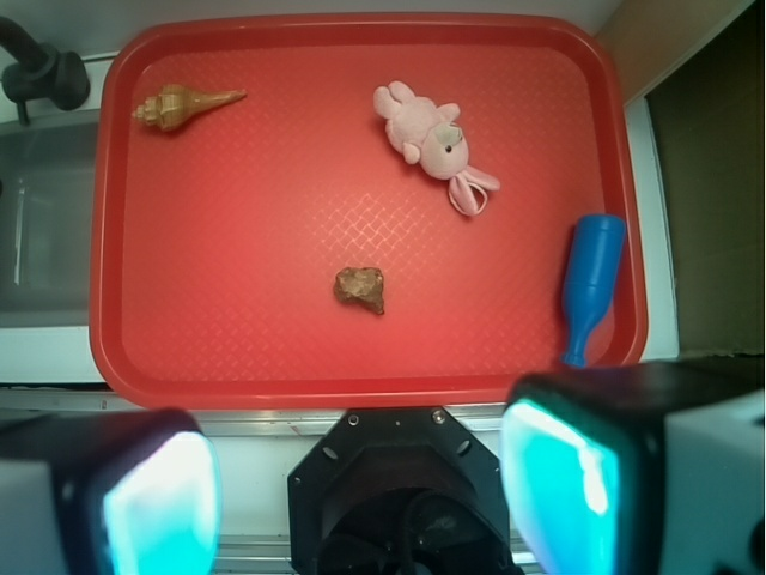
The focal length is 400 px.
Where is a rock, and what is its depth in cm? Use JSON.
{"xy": [360, 289], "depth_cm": 28.5}
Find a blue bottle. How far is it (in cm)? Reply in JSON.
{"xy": [591, 285], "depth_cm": 27.6}
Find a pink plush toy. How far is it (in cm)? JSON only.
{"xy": [431, 141], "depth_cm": 28.4}
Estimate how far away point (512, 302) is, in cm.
30.2
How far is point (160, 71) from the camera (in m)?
0.312
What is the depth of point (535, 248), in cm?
30.6
